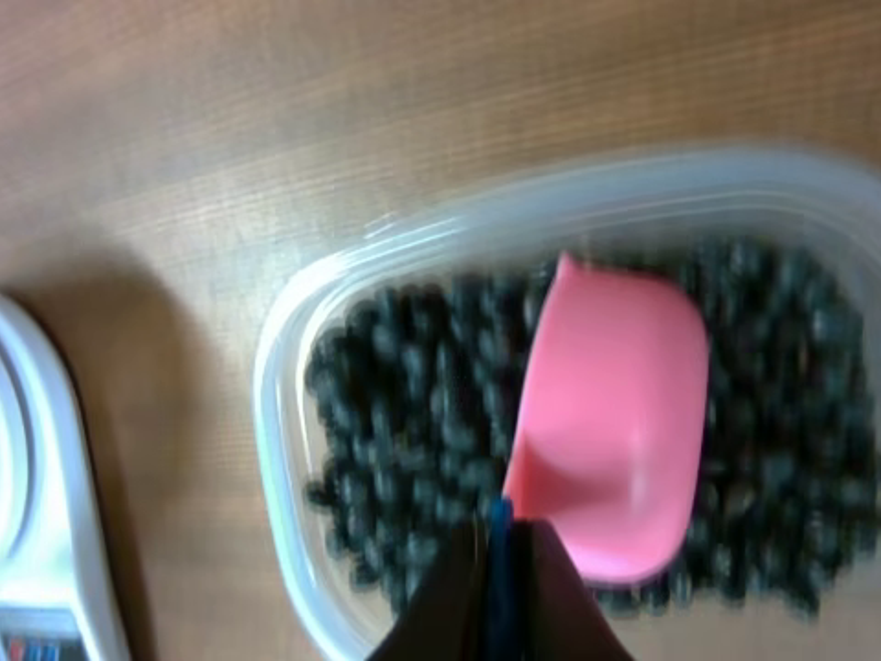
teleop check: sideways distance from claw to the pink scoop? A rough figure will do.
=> 20mm to the right
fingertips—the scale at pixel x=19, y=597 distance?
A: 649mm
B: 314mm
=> B
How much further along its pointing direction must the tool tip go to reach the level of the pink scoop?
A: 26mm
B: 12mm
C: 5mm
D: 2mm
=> A
